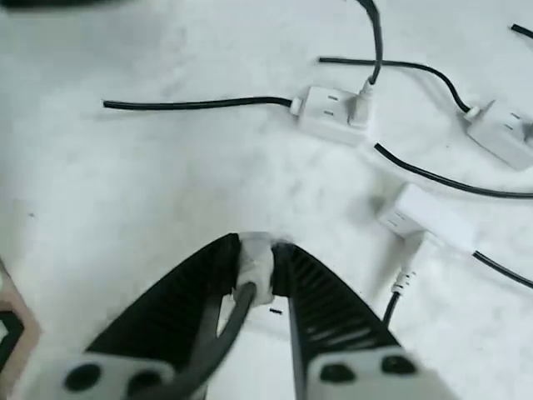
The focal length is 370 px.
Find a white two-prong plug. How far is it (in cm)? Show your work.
Pixel: (253, 268)
Edges: (239, 268), (272, 270)
Apparent size = sqrt((272 - 239)**2 + (270 - 268)**2) = 33 px
Actual size ~ 1.1 cm
Depth = focal length * actual size / apparent size = 370 * 1.1 / 33 = 12.3 cm
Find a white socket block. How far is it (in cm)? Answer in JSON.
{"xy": [327, 109], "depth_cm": 25.3}
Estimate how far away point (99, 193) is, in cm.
23.1
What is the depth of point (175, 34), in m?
0.284
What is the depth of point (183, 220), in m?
0.229
